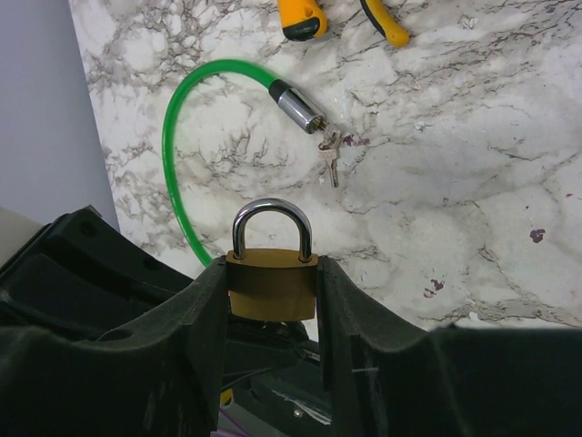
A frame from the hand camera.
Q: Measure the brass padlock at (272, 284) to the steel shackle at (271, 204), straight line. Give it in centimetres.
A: 3.3 cm
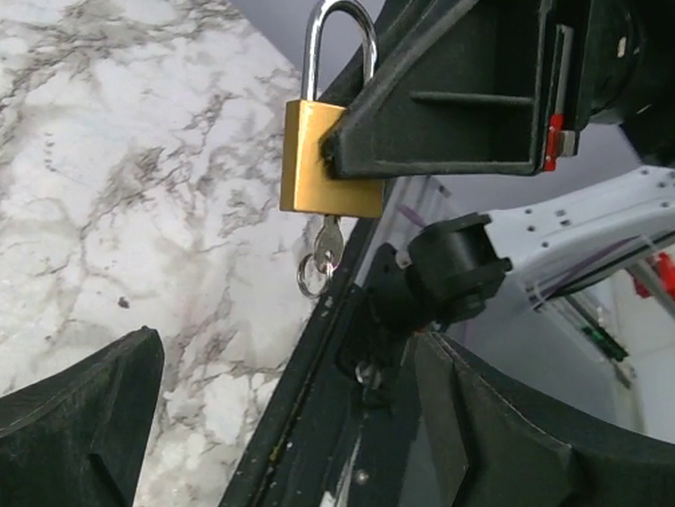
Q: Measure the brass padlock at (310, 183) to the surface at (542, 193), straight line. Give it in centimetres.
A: 69.9 cm
